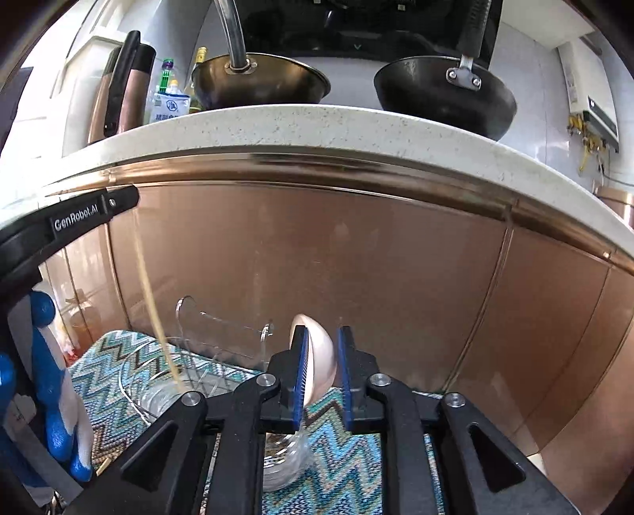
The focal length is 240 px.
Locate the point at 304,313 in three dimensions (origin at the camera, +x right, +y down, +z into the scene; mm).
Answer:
(-21, 51, 284)

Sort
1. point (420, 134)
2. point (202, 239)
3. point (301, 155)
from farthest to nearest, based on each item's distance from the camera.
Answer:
point (202, 239), point (301, 155), point (420, 134)

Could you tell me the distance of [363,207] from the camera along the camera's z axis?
23.0cm

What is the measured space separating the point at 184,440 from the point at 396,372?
306mm

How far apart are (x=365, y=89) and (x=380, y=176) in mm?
668

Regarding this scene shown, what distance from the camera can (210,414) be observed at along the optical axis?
62mm

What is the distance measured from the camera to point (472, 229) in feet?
0.721

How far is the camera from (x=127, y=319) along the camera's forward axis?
35.3 centimetres

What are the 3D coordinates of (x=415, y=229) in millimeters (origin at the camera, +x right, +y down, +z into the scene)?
(92, -40, 230)

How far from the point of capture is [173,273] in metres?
0.293

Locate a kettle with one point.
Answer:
(122,87)

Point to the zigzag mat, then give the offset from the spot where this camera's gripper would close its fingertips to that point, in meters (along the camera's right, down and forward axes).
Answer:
(344, 443), offset (0.024, 0.157, 0.093)

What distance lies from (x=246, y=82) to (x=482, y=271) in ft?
1.631

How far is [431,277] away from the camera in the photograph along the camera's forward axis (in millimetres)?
247

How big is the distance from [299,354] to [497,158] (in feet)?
0.820

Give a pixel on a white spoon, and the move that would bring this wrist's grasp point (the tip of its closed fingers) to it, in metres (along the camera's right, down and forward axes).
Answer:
[319, 356], offset (-0.003, 0.004, -0.021)

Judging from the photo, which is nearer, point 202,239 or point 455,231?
point 455,231

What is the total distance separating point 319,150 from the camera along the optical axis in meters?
0.211

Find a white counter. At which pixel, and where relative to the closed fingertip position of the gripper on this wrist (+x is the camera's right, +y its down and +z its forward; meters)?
(317, 123), offset (-0.006, -0.173, 0.068)

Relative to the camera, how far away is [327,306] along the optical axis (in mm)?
276

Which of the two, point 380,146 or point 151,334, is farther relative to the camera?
point 151,334
